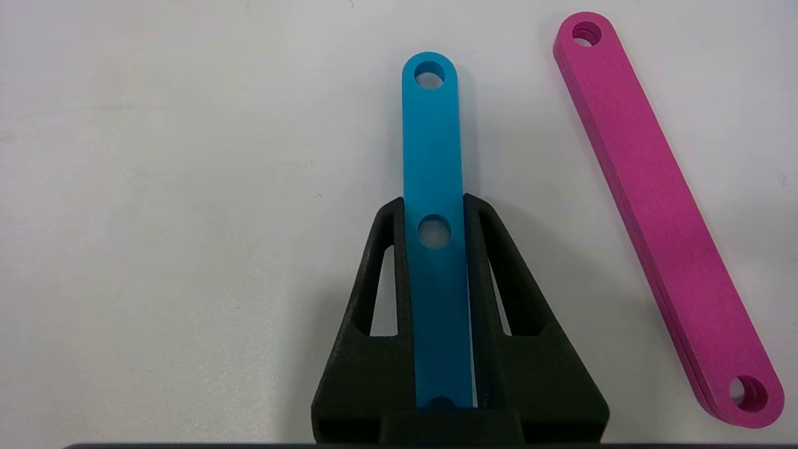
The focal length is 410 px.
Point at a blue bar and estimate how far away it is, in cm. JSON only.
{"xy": [430, 144], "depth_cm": 12.2}
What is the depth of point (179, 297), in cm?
12.7
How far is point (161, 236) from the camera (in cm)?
13.1
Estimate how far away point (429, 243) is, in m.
0.122
